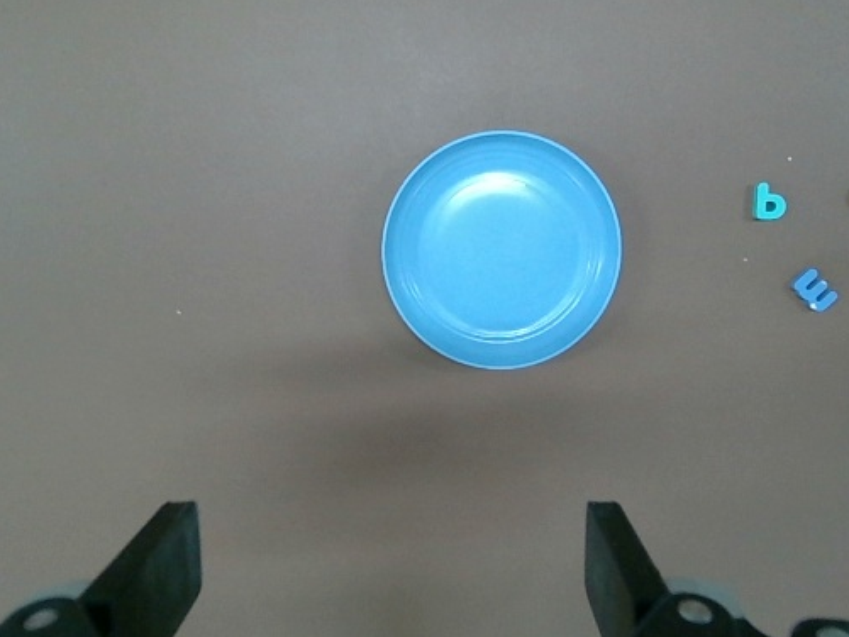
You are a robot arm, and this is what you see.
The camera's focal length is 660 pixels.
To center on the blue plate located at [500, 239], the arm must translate right.
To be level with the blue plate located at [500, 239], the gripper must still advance 39.8 cm.
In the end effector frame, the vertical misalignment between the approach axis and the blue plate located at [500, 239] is 5.2 cm up.
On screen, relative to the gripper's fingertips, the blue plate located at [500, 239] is higher.
